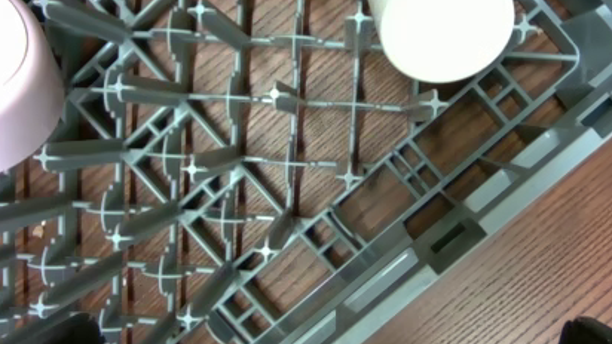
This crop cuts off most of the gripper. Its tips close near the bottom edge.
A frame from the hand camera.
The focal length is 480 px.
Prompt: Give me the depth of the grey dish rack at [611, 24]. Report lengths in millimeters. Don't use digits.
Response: two hundred forty-six millimetres

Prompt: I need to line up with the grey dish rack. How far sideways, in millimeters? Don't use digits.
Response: right by one hundred forty-three millimetres

